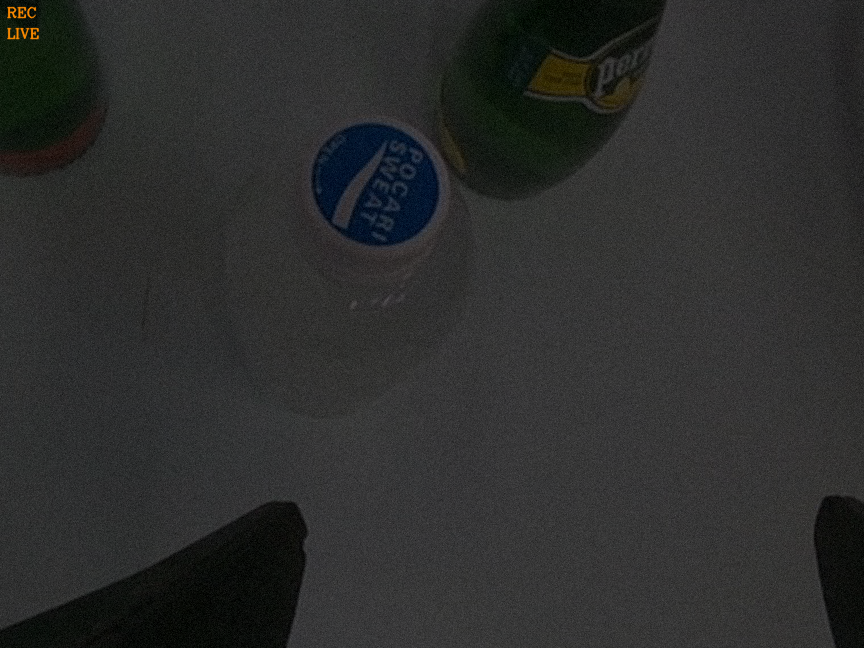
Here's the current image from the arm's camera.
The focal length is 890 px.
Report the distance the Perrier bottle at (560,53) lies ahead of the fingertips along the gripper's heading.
18.4 cm.
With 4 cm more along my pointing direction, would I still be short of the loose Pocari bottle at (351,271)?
Yes.
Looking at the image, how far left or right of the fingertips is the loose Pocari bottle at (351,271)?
Left: 4.2 cm.
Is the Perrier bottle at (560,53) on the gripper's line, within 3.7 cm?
Yes.
